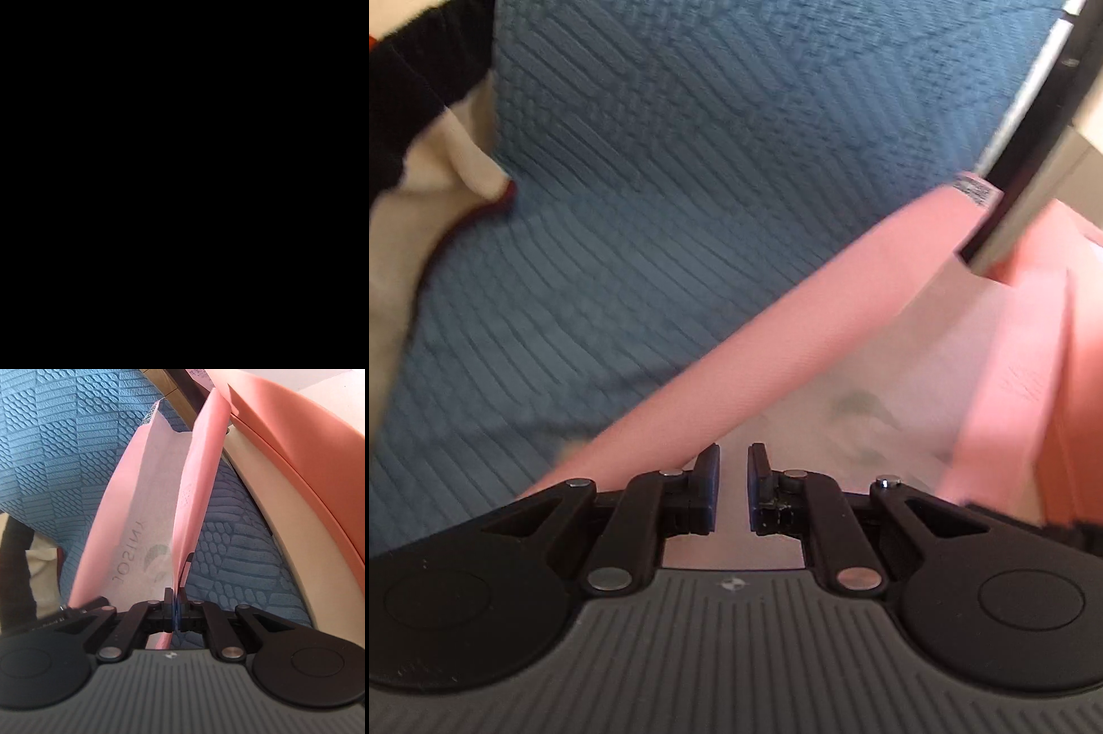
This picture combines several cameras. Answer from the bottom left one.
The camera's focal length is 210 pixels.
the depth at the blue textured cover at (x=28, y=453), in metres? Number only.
0.224
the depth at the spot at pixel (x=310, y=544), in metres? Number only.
0.163
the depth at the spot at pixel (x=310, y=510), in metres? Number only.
0.171
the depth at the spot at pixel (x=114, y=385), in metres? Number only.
0.186
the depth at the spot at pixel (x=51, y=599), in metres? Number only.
0.323
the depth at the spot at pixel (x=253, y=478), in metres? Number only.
0.220
